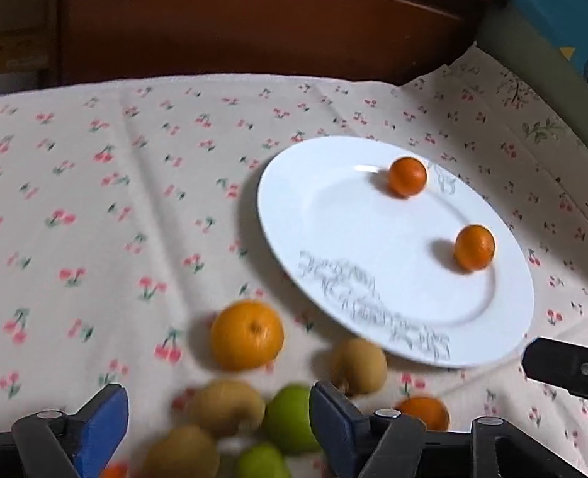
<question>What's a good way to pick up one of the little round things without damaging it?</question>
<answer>Grip it gently around its sides.</answer>
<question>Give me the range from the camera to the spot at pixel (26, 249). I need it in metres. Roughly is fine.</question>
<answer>The spot at pixel (26, 249) sits 0.23 meters from the camera.</answer>
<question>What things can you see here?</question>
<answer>Plate, small round fruit-like objects, floral cloth, gripper parts.</answer>
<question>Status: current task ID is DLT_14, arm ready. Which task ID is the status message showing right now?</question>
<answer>The current task ID is DLT_14.</answer>
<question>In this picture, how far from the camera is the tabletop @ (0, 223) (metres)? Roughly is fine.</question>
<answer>Seen from the camera, the tabletop @ (0, 223) lies at a depth of 0.24 meters.</answer>
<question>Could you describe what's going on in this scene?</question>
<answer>A white oval plate and a number of small round, fruit-like objects rest on a pale cloth with a small floral print. Some of the round objects are on the plate, while others are gathered nearby in front of it. Dark gripper parts reach in from the edges of the view.</answer>
